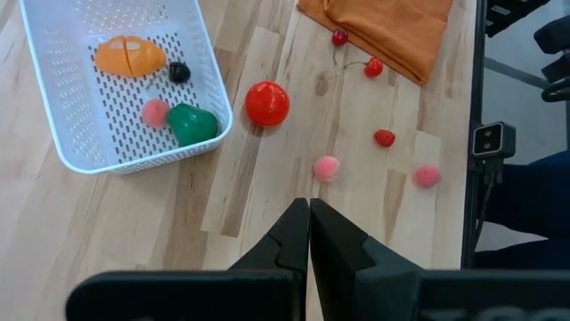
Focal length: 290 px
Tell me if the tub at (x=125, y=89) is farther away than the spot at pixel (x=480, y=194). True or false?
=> False.
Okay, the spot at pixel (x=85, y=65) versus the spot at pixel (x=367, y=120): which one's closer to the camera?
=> The spot at pixel (x=85, y=65) is the nearer one.
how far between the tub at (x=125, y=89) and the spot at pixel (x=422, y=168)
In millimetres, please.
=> Around 399 mm.
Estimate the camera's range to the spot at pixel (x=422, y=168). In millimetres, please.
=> Looks like 405 mm.
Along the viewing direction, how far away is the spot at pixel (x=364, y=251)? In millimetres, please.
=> About 66 mm from the camera.
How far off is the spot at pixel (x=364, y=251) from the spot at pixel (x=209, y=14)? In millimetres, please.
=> My estimate is 403 mm.
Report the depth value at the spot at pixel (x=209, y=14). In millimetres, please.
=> Close to 382 mm.
